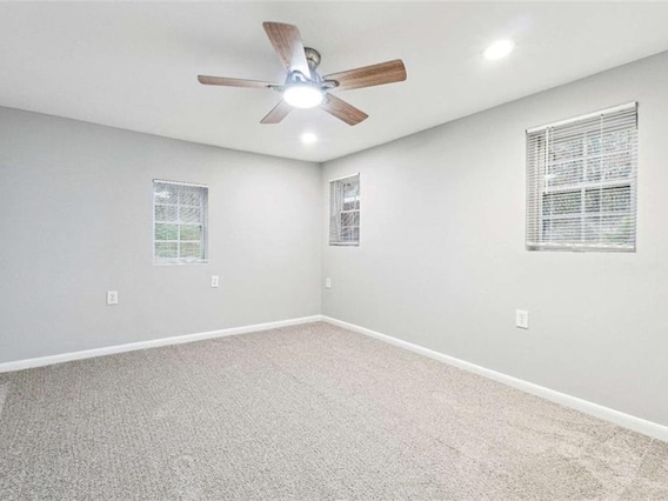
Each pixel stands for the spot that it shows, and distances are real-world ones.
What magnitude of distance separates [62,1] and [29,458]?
230 cm

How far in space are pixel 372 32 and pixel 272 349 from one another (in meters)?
3.00

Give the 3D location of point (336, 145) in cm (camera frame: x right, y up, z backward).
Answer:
(3, 122, -407)

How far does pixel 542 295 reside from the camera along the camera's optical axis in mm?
2717

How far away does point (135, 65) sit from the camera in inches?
87.2

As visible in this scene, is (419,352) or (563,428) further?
(419,352)

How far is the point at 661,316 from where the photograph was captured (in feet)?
7.18

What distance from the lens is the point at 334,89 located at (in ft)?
6.77

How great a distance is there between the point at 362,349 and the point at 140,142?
3.20m

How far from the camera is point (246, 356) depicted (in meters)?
3.46

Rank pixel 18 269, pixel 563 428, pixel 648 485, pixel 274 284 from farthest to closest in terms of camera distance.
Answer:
pixel 274 284 → pixel 18 269 → pixel 563 428 → pixel 648 485

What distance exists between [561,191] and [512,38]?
1.19 meters

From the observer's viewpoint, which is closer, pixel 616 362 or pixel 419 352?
pixel 616 362

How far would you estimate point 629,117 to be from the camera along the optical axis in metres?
2.32

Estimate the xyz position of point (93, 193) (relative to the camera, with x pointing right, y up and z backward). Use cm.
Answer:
(-236, 56, -333)

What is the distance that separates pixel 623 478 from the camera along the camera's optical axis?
180cm

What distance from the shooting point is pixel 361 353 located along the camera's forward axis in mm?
3636

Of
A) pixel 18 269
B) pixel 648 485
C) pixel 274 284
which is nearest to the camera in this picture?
pixel 648 485

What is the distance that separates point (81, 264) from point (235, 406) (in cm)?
216

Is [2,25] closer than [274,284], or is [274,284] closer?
[2,25]

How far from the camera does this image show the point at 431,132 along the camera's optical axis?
353cm

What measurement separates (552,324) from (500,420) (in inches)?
33.0

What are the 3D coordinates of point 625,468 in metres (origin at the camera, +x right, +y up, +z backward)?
(1.49, -1.12, -1.87)
